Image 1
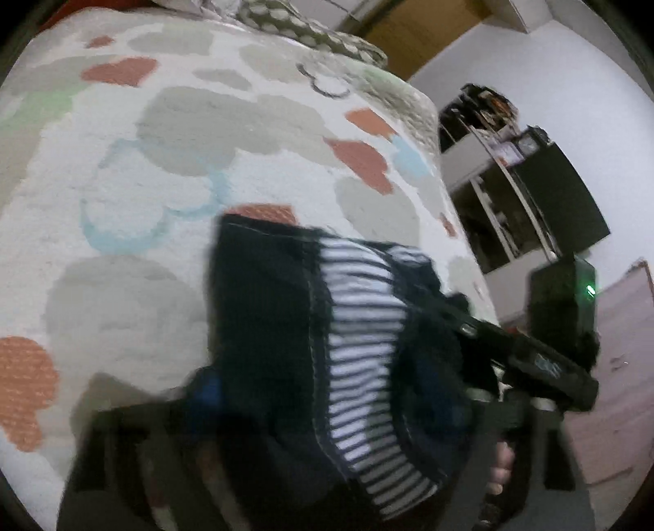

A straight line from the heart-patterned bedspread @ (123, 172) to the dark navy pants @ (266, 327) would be 5 in long.
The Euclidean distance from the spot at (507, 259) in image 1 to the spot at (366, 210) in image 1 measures 54 in.
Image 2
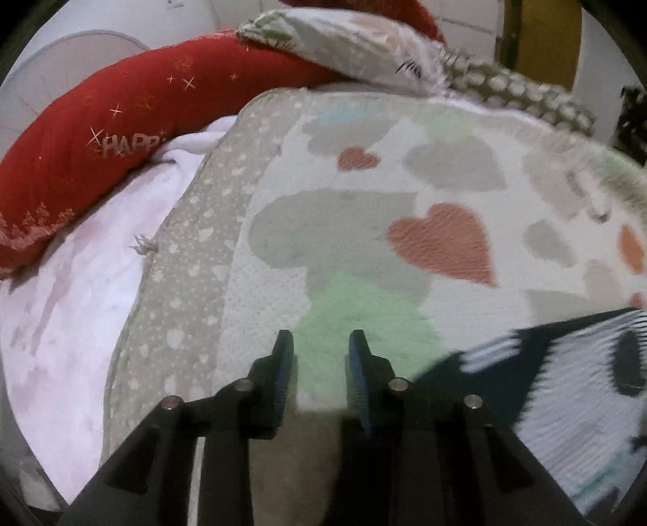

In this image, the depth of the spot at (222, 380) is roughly 6 in.
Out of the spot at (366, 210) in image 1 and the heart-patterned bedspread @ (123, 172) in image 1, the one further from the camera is the spot at (366, 210) in image 1.
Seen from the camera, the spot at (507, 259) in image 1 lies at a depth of 46 in.
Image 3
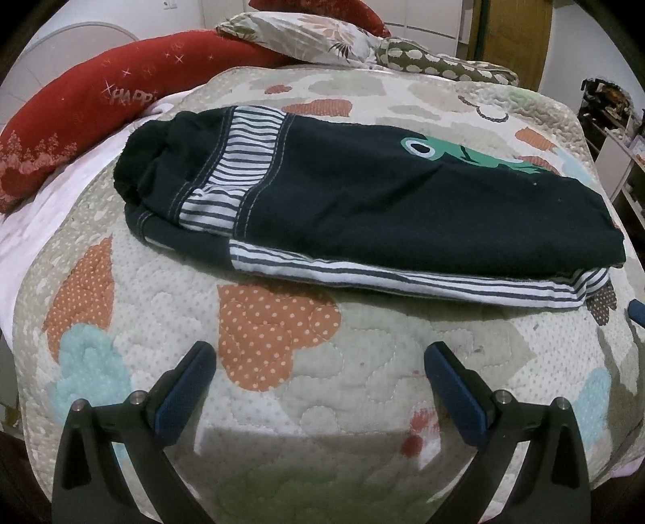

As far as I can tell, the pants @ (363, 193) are 5 in from the camera.
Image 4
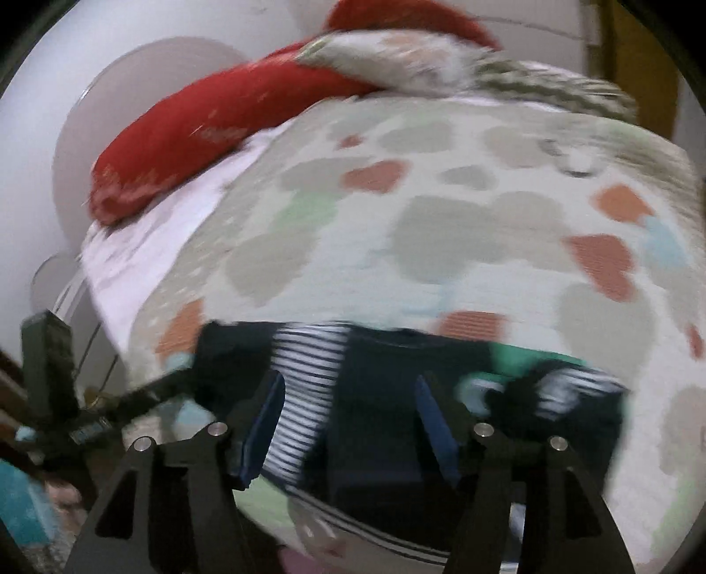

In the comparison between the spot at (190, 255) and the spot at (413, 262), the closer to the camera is the spot at (413, 262).
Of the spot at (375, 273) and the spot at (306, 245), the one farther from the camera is the spot at (306, 245).
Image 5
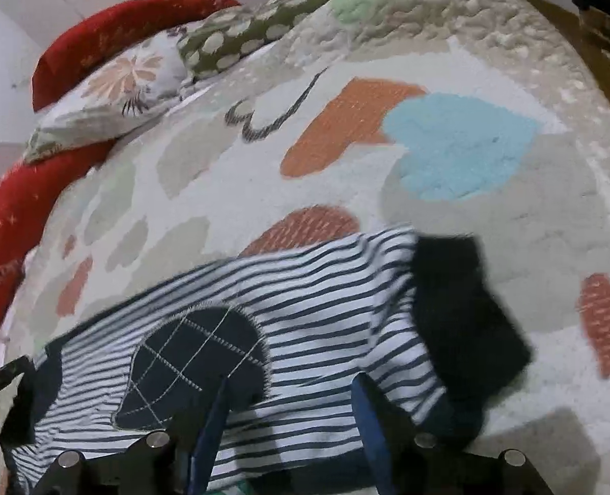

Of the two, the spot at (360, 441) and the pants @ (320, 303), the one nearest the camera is the spot at (360, 441).
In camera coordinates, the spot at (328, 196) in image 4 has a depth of 14 in.
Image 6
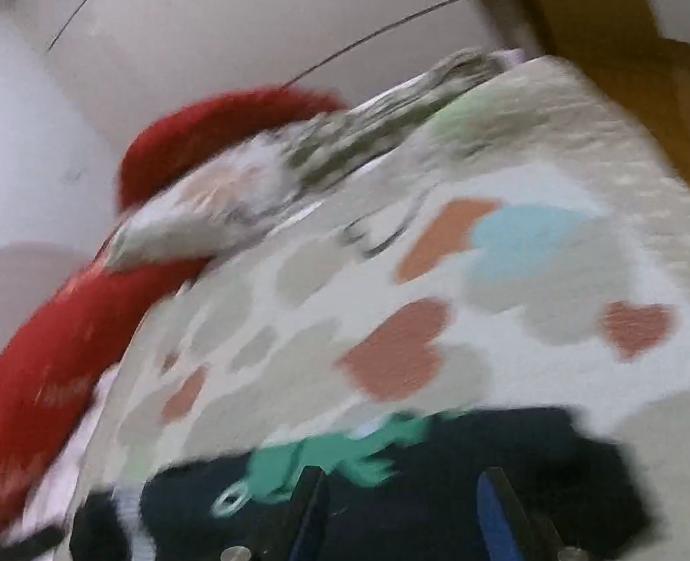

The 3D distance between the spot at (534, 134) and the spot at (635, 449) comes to 14 in.
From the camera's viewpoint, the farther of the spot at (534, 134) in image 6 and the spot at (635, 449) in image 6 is the spot at (534, 134) in image 6.
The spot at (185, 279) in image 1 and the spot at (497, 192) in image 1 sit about 67 in from each other.
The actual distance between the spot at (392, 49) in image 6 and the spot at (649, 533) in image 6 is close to 84 in.
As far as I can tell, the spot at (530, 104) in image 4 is 15 in from the camera.
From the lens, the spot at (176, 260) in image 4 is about 14 in away.
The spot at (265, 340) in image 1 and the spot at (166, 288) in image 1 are 2 in apart.
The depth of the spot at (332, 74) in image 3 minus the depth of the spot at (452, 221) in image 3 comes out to 9 in.
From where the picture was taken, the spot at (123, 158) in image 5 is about 18 in away.
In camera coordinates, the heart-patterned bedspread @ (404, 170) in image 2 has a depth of 9 in.
